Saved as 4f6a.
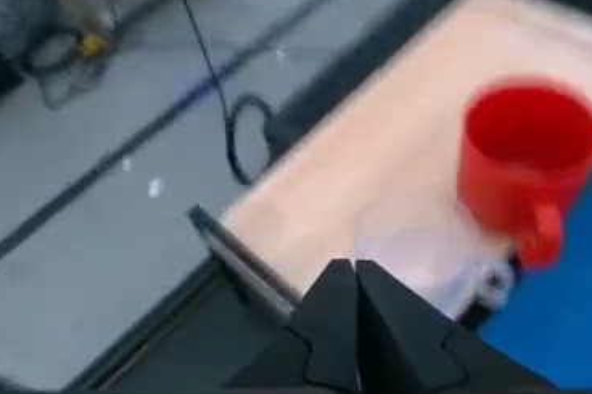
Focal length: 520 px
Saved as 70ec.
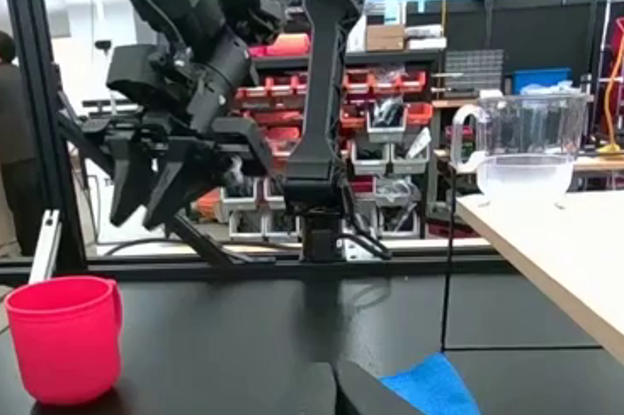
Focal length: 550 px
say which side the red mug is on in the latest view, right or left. Left
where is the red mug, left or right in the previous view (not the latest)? Right
